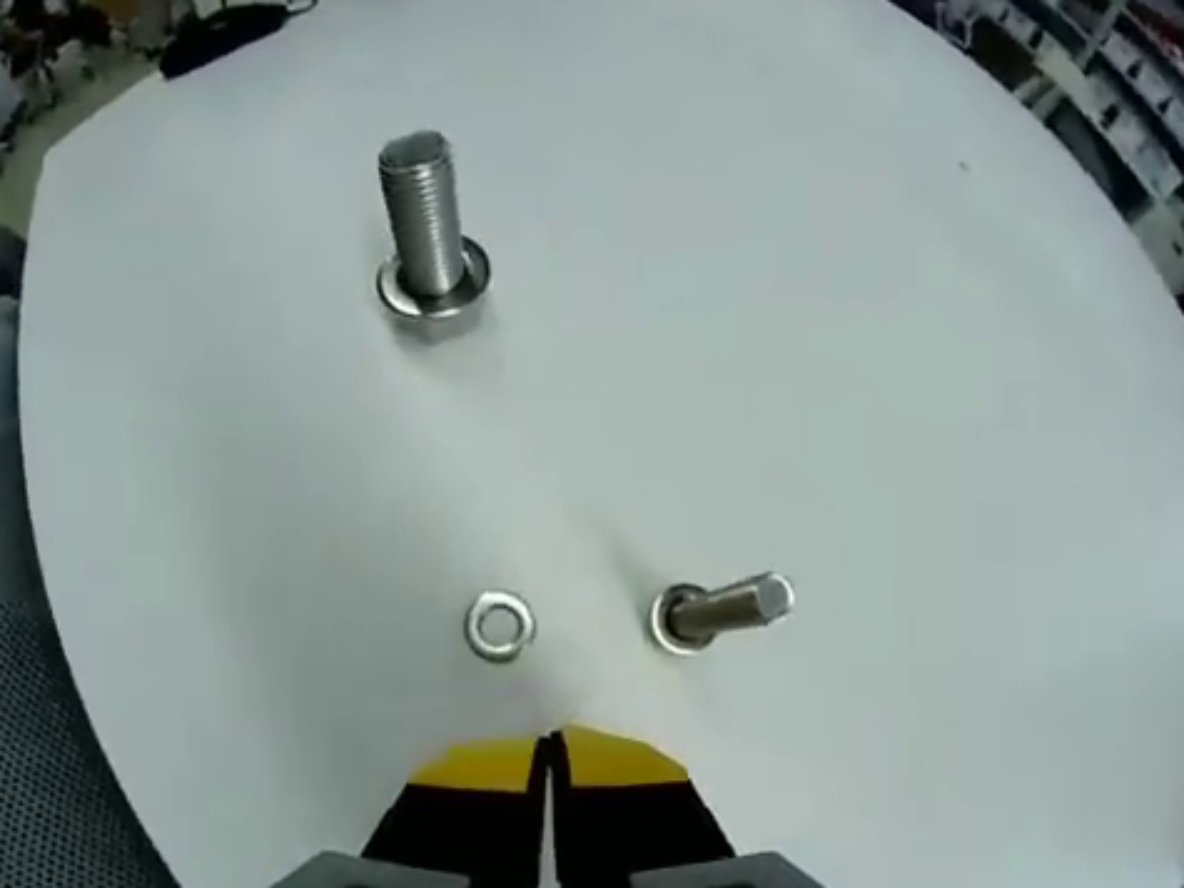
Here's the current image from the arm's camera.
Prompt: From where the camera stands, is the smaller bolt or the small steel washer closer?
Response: smaller bolt

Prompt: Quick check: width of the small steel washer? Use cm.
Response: 2

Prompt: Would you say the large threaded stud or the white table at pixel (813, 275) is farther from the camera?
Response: white table

